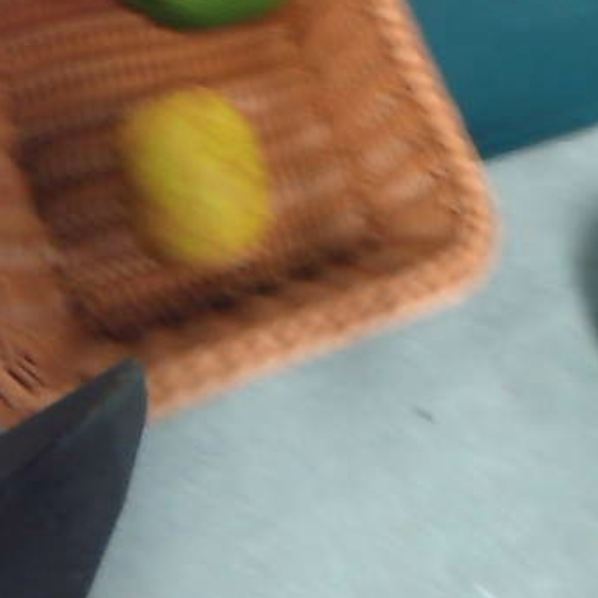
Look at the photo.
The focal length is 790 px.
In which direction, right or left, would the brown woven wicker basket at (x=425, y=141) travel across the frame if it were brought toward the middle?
Left.
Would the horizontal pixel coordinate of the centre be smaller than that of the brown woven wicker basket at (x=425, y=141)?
Yes.
